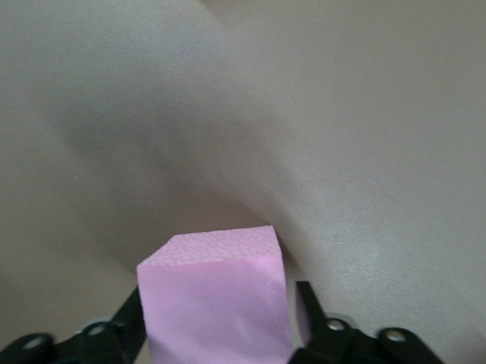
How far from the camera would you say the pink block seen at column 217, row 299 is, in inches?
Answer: 4.5 inches
